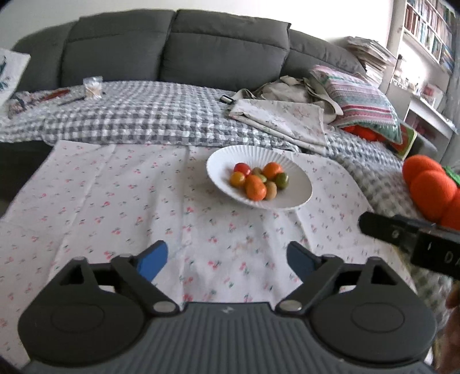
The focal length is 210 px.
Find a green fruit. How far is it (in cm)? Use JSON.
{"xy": [281, 179], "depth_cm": 41.1}
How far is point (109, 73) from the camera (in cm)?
79.5
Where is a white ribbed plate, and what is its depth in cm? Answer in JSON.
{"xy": [221, 162], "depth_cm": 43.5}
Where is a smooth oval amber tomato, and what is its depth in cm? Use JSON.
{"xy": [272, 169], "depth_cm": 42.4}
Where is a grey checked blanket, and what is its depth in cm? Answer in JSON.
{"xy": [133, 112], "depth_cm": 50.4}
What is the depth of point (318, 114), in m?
0.647
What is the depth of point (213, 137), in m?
0.523
